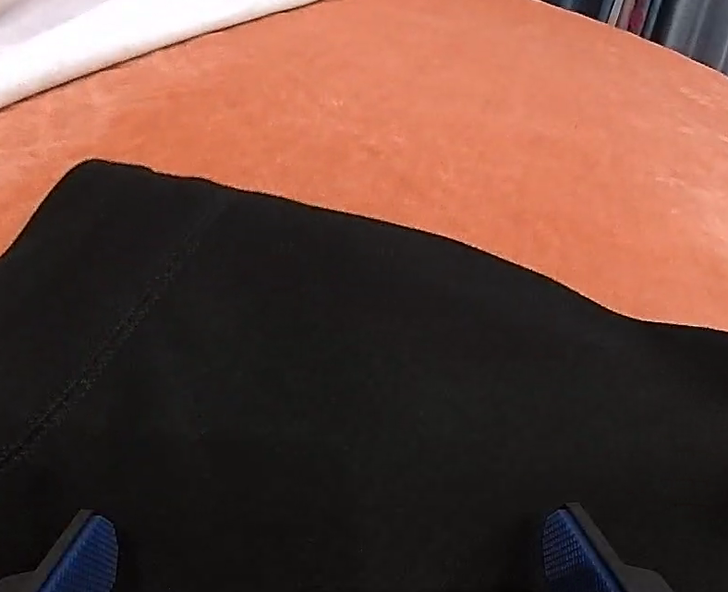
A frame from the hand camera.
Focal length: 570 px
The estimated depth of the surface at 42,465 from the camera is 11.6 cm.
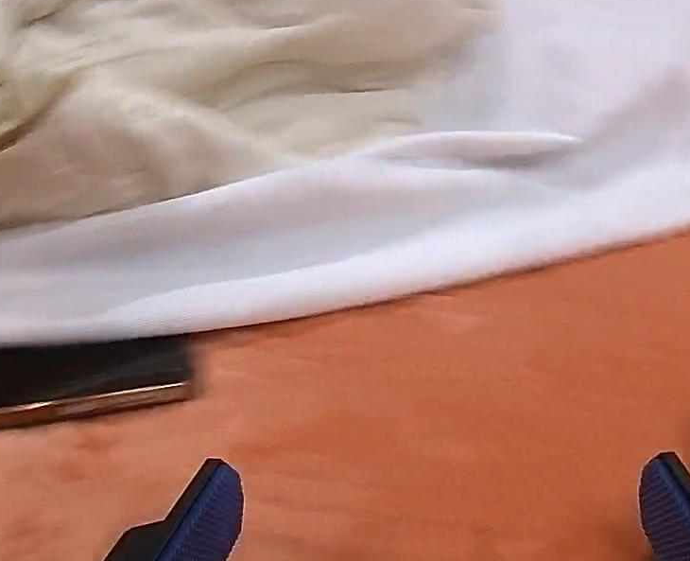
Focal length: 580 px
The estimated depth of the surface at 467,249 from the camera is 37.2 cm.
